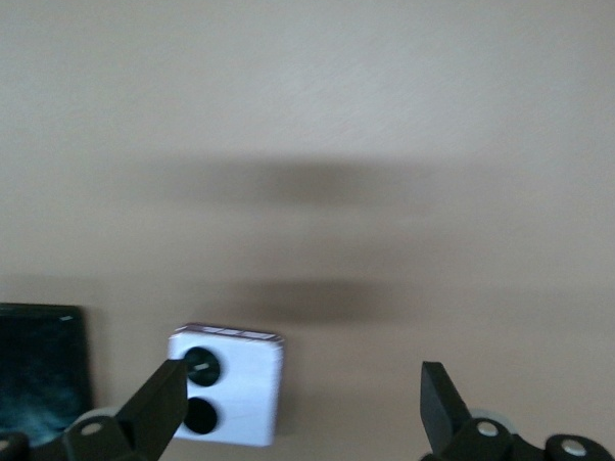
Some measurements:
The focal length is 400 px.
What's the along-axis gap between the gripper tips and the black flip phone in metres? No need to be exact. Just the number.
Answer:
0.11
What's the left-right separation from the fingertips to the black flip phone in metres? No need to be exact.
Answer:
0.19 left
